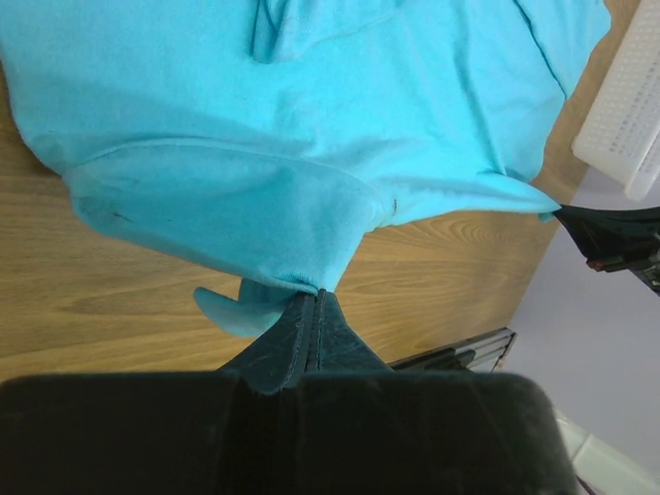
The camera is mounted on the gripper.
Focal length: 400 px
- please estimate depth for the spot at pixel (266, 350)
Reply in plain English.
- The depth is 0.090 metres.
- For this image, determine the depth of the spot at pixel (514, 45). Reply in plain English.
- The camera is 0.385 metres from the spot at pixel (514, 45).
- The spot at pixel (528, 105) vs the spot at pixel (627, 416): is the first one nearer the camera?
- yep
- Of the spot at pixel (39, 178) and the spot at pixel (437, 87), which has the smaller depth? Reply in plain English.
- It looks like the spot at pixel (39, 178) is nearer.
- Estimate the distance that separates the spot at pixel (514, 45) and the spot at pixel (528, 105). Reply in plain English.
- They're about 0.095 metres apart.
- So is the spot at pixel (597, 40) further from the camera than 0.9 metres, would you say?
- nope
